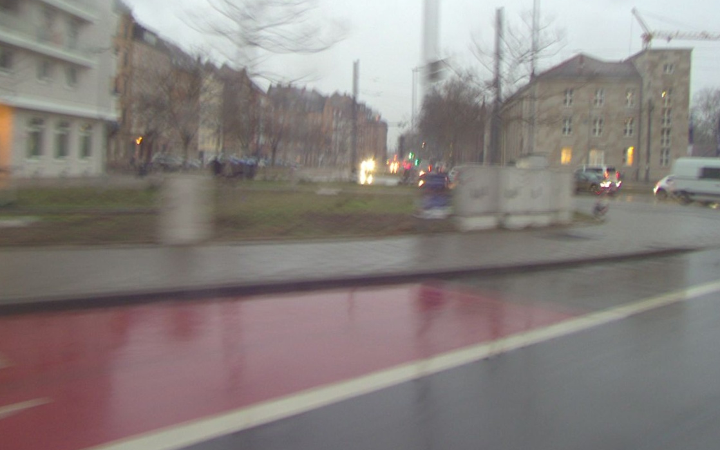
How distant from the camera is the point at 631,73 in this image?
79953 millimetres

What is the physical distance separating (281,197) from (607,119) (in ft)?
220

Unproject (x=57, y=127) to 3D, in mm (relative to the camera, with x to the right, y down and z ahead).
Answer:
(-18422, -5662, 37270)

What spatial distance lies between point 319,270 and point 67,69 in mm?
34990

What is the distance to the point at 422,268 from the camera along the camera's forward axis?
9.43m

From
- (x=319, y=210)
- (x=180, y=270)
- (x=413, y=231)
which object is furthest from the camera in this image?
(x=319, y=210)

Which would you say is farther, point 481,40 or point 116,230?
point 481,40

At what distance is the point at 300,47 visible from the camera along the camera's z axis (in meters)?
12.5

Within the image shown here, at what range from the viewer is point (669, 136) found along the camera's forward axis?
260 feet

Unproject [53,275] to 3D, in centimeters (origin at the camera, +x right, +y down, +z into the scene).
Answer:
(-376, 60, 762)

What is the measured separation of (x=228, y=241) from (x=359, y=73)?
39490 millimetres

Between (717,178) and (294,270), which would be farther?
(717,178)

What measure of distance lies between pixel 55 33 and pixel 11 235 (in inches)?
1126

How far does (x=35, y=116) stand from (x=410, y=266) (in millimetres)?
32554

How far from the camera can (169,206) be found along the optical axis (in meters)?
10.5

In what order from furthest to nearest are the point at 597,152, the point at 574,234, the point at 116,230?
the point at 597,152 > the point at 574,234 > the point at 116,230

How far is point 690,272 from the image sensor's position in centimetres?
1050

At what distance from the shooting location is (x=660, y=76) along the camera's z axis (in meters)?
78.4

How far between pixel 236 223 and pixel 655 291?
25.9ft

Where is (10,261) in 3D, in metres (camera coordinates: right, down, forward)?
(-4.68, 0.47, 8.27)

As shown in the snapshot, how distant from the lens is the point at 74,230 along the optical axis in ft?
37.7

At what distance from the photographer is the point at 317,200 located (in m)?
22.0

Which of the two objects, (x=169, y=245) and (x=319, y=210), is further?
(x=319, y=210)
